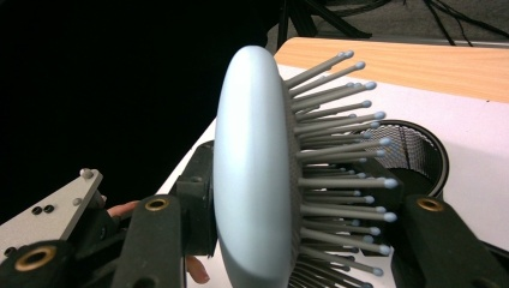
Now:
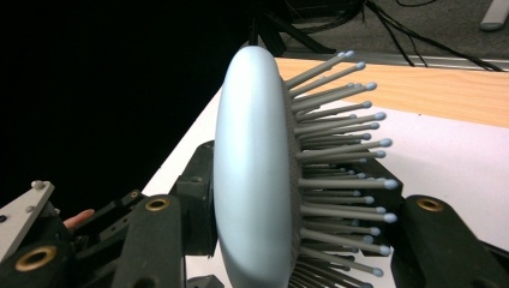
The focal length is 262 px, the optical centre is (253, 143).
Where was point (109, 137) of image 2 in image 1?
[139, 118]
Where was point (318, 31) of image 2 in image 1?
[353, 14]
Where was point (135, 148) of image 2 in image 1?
[162, 129]
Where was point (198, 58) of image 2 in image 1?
[227, 40]
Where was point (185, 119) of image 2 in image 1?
[212, 103]
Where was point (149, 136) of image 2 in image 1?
[176, 118]
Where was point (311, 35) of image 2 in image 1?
[345, 18]
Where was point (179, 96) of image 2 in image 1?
[207, 79]
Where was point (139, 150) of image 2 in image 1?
[167, 132]
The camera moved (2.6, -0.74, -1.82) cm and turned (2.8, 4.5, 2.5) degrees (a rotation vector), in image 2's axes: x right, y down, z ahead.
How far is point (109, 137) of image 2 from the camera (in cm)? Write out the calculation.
Same point in image 1: (139, 118)
Lens distortion: small
Corrected for the turn = (139, 118) rotated by (-2.8, -4.5, -2.5) degrees = (113, 136)
Shift in x = 113 - 109 = 4 px, too small to triangulate
Depth by eye ~ 107.8 cm
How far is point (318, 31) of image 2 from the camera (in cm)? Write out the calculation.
Same point in image 1: (353, 14)
Lens distortion: small
Corrected for the turn = (353, 14) rotated by (-2.8, -4.5, -2.5) degrees = (323, 29)
Shift in x = 323 - 318 = 5 px, too small to triangulate
Depth by eye ~ 159.9 cm
